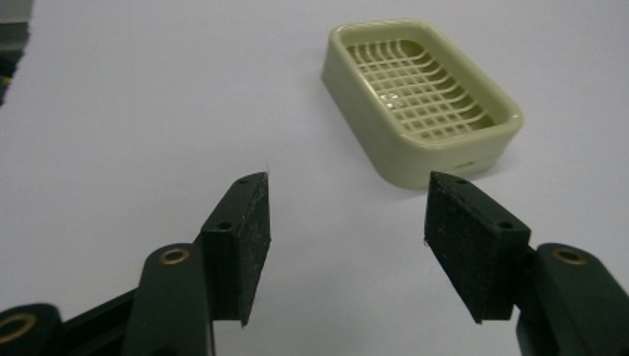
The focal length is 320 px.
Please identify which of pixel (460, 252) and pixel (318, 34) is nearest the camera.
That would be pixel (460, 252).
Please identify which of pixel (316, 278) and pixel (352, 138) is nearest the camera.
That would be pixel (316, 278).
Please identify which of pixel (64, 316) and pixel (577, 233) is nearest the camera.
That would be pixel (64, 316).
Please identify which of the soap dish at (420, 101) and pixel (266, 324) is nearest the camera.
That would be pixel (266, 324).
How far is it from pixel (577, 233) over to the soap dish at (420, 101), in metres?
They're about 0.115 m apart.
